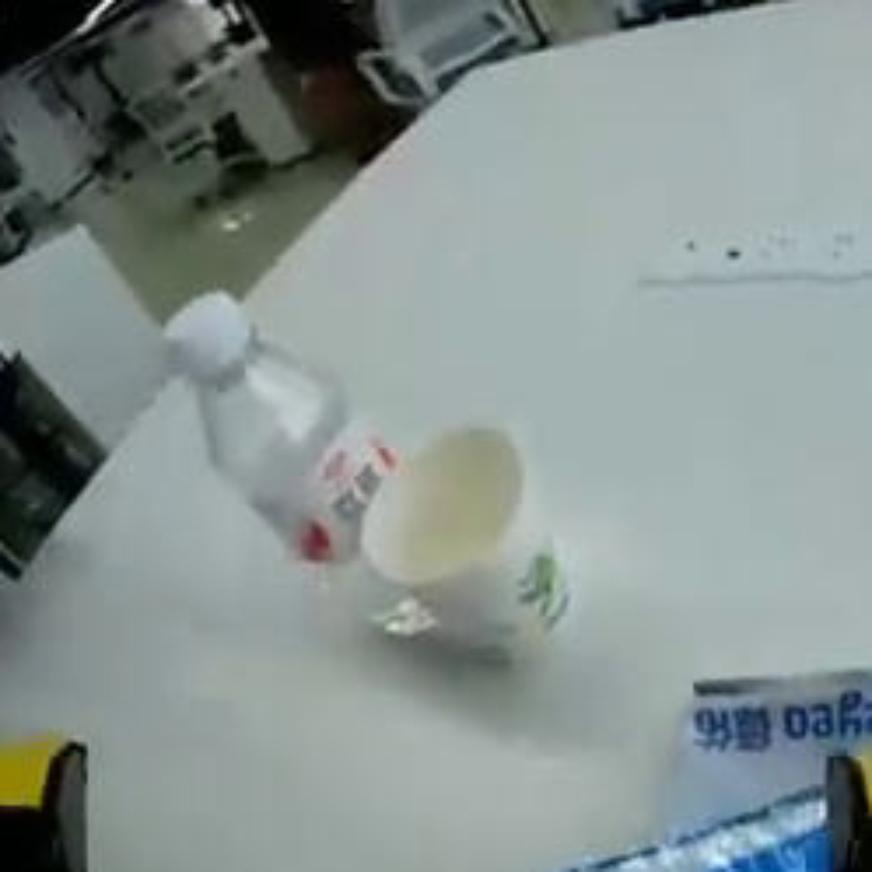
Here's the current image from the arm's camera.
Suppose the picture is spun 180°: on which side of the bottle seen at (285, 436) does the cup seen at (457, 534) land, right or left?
left
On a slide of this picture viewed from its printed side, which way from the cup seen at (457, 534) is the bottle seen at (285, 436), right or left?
left
